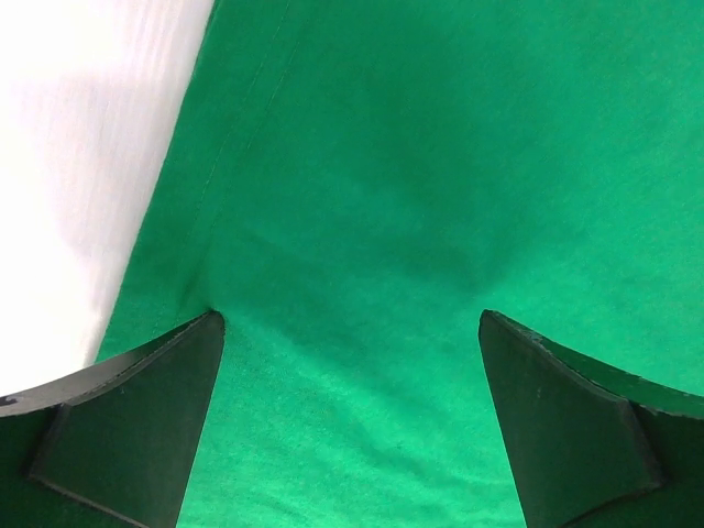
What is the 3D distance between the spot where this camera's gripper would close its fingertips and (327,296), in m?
0.012

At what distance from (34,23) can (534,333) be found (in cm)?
14.8

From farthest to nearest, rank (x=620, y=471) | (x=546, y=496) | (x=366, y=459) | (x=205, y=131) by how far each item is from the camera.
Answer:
(x=366, y=459) > (x=205, y=131) > (x=546, y=496) > (x=620, y=471)

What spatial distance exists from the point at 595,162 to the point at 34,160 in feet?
0.538

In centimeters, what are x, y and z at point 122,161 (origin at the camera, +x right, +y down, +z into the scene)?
(-6.5, -3.2, 12.0)

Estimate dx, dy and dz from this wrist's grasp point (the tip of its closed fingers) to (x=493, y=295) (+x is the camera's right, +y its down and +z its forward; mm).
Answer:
(51, -9, 5)

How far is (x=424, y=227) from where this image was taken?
138 millimetres

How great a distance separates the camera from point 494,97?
0.394 ft

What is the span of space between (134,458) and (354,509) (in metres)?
0.152

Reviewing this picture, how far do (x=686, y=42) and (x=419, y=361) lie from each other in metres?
0.128

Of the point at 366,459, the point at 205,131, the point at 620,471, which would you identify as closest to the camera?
the point at 620,471

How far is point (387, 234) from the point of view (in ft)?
0.453

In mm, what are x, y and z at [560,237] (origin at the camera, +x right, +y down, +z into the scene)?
(69, -12, 145)

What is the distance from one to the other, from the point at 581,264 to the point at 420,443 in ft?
0.335

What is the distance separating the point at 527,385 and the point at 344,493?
133 millimetres

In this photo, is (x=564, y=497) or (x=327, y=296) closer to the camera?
(x=564, y=497)

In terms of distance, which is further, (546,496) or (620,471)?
(546,496)

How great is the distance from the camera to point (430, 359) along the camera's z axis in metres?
0.167

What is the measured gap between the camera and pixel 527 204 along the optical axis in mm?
138

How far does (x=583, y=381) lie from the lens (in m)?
0.085

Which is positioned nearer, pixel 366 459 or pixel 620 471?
pixel 620 471

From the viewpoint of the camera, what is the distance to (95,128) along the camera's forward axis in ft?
0.378

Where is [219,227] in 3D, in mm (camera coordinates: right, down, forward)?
(-41, -14, 132)

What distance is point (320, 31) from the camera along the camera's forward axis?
0.108 metres

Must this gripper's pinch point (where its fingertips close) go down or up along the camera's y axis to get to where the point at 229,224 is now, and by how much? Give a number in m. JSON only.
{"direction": "up", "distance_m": 0.032}

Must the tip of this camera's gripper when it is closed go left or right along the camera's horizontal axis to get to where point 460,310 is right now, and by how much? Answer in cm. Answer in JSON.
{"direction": "right", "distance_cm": 4.0}

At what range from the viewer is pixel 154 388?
0.326ft
